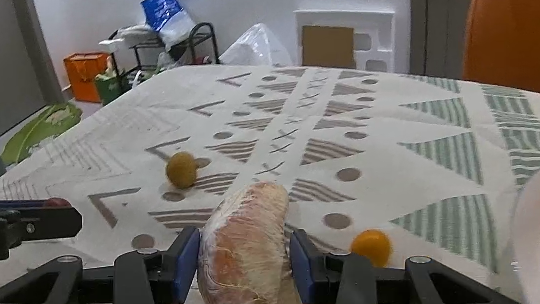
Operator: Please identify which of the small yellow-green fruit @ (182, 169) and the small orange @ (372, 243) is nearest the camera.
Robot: The small orange.
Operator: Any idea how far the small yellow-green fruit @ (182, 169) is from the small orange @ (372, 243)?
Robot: 155 mm.
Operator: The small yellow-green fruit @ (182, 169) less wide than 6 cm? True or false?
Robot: True.
